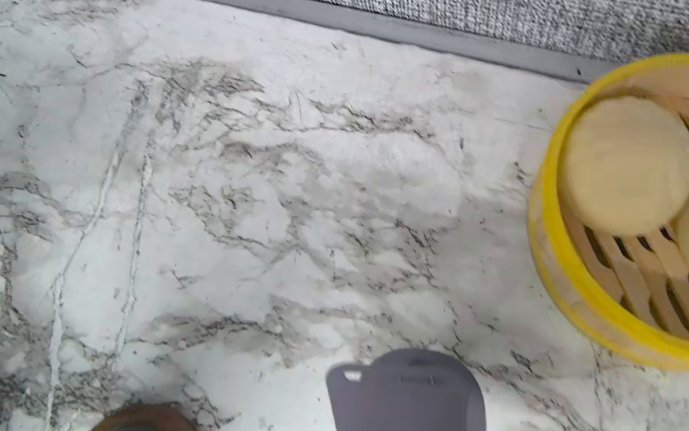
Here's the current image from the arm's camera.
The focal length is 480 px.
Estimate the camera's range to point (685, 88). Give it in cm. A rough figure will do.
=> around 26 cm
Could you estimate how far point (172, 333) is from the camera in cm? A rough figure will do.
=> around 35 cm
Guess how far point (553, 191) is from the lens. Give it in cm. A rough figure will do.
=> around 25 cm
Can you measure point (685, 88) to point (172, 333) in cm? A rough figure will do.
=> around 36 cm
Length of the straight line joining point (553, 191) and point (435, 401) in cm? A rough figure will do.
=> around 12 cm
